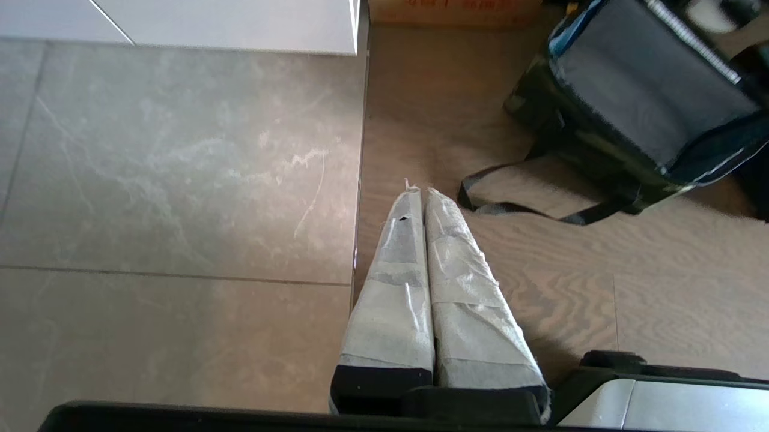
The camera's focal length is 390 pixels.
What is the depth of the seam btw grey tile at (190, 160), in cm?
70.9
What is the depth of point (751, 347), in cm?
64.1
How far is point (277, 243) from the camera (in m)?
0.658
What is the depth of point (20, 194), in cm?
68.0
